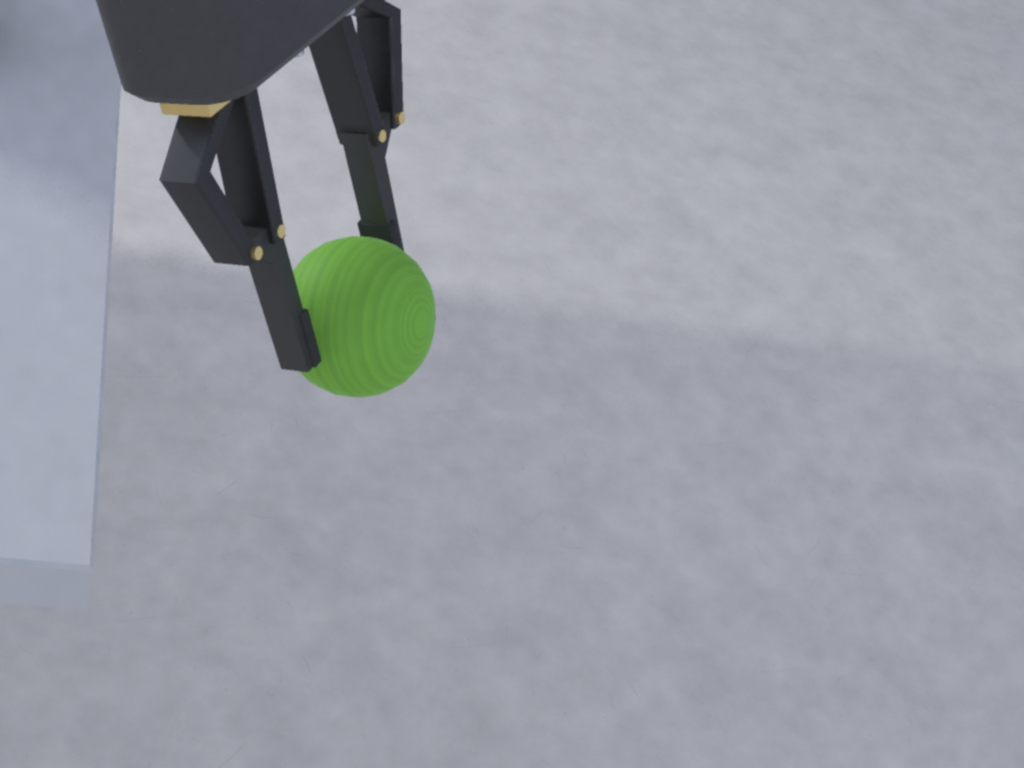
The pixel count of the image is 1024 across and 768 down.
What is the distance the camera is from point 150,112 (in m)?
2.148

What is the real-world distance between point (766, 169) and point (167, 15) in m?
1.941

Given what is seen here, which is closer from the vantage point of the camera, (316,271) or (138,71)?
(138,71)

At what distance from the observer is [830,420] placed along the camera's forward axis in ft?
6.830

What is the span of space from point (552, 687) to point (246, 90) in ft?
3.853

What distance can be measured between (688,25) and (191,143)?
2.156 m

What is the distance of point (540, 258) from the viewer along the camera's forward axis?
2.153 metres

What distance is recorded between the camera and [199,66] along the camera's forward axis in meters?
0.562

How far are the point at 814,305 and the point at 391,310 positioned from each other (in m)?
1.638

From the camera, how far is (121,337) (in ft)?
6.097

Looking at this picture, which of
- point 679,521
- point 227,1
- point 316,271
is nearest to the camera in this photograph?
point 227,1

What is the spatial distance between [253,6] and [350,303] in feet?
0.410

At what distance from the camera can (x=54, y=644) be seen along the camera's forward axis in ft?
5.122

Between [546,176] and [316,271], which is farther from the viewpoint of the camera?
[546,176]

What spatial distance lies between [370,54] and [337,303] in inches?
3.90

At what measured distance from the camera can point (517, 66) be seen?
245.0 centimetres

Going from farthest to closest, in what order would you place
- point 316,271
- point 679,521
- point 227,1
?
1. point 679,521
2. point 316,271
3. point 227,1

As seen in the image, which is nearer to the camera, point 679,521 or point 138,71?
point 138,71

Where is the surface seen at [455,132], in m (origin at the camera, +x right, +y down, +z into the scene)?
(-0.071, -0.317, 2.295)

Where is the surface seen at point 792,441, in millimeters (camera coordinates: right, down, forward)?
(313, 64, 2036)

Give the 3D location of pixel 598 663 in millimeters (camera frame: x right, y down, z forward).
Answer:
(82, 263, 1717)

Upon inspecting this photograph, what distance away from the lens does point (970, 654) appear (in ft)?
6.122

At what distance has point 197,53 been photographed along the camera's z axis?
1.837ft
